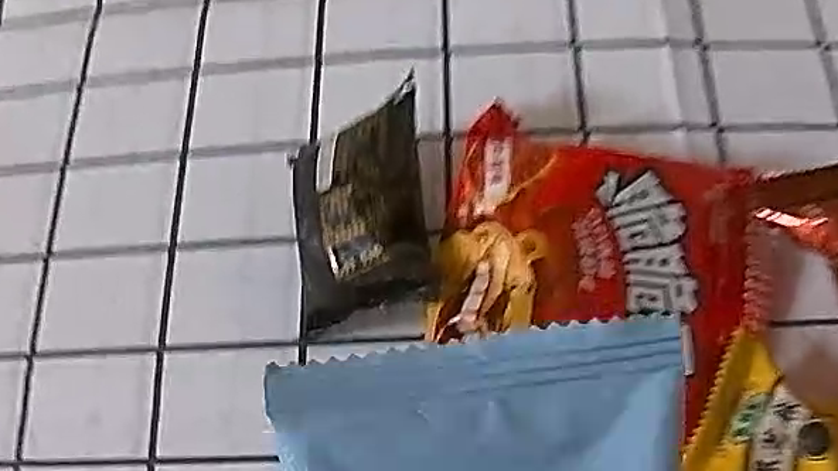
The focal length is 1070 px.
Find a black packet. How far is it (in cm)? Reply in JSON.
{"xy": [357, 190], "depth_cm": 31.2}
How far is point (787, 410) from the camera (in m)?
0.295
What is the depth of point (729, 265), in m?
0.319
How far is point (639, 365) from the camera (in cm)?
14.3
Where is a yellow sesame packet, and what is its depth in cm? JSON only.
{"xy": [766, 451], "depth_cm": 29.1}
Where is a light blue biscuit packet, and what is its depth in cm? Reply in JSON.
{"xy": [514, 444], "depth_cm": 14.3}
